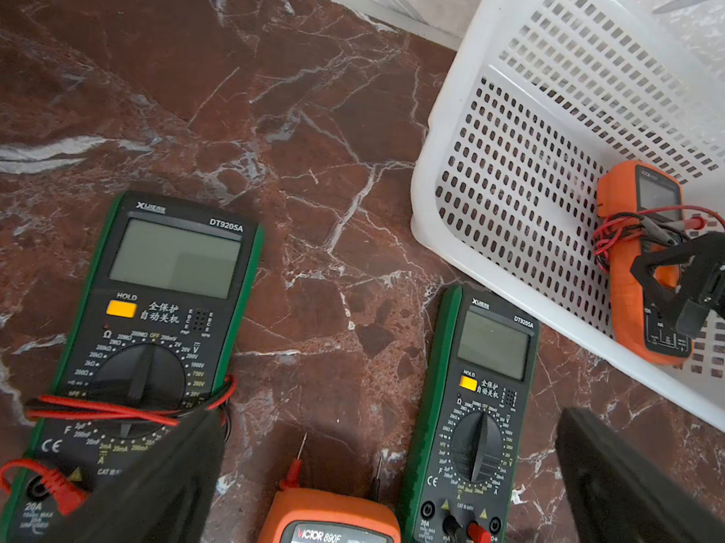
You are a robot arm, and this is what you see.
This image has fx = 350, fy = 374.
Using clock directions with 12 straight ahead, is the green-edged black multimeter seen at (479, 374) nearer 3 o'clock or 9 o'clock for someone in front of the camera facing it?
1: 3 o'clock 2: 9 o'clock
2: 9 o'clock
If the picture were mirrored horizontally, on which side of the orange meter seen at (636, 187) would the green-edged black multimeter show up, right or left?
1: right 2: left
1: right
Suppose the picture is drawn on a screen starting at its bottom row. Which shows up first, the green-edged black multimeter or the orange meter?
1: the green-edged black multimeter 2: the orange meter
1: the green-edged black multimeter
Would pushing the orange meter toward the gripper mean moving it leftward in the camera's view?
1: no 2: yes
2: yes
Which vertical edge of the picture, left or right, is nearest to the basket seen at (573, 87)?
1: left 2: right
2: right
